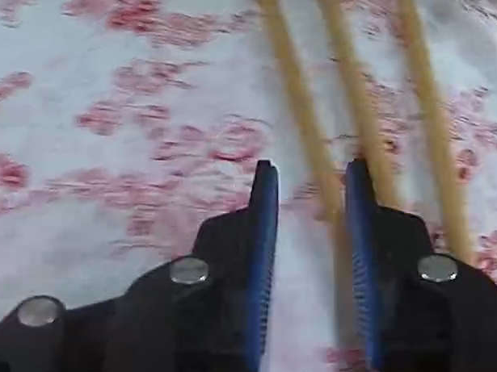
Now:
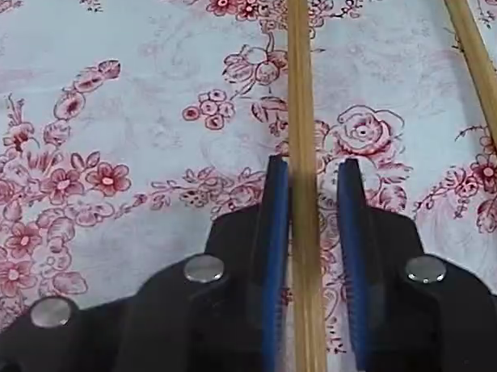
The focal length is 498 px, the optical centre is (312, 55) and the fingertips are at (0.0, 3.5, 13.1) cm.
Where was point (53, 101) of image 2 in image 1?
out of view
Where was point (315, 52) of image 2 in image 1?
[200, 64]
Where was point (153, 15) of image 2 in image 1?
[60, 31]
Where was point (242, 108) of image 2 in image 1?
[130, 116]
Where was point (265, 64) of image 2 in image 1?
[153, 75]
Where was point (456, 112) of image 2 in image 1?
[326, 122]
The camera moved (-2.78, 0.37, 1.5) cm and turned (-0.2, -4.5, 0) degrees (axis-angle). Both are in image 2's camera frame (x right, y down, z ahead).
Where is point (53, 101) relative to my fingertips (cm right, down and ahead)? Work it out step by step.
Match in image 1: out of view, so can't triangulate
Depth ≈ 13.6 cm
Right of the camera ≈ -7.8 cm
Down from the camera ≈ 1.4 cm
Offset = (right, down, depth) - fingertips = (-7.8, 1.4, 13.6) - (0.0, 3.5, 13.1) = (-7.8, -2.1, 0.5) cm
Between the fingers? no
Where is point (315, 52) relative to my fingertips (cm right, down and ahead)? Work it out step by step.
Match in image 1: (200, 64)
Lens distortion: small
Without the rotation = (200, 64) rotated by (0.2, 4.5, 0) degrees = (240, 62)
Shift in x = 240 - 315 = -75 px
Pixels from centre = 240 - 312 = -72 px
Depth = (focal length · move right - pixels from centre · move ahead) / shift = (498 · (-2.78) - (-72) · 1.5) / (-75) = (-1384.44 - (-108)) / (-75) = -1276.44 / (-75) = 17.0 cm
Right of the camera = (x - centre x) · depth / focal length = (315 - 312) · 17.0 / 498 = 0.1 cm
Down from the camera = (y - centre y) · depth / focal length = (52 - 55) · 17.0 / 498 = -0.1 cm
Offset = (right, down, depth) - fingertips = (0.1, -0.1, 17.0) - (0.0, 3.5, 13.1) = (0.1, -3.6, 3.9) cm
Between the fingers? no
